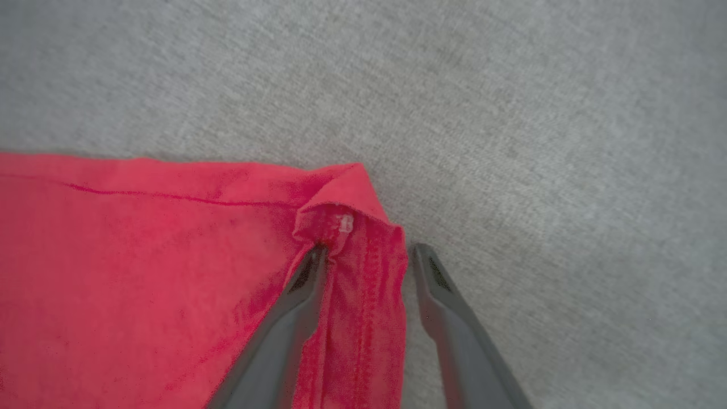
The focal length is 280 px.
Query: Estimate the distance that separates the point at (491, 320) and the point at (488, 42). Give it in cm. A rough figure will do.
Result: 10 cm
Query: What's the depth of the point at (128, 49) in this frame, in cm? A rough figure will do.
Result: 10 cm
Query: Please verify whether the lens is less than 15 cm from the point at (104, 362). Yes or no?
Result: yes
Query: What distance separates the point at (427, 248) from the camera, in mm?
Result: 94 mm
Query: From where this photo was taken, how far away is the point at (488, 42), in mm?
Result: 99 mm
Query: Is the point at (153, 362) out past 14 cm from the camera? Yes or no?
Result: no
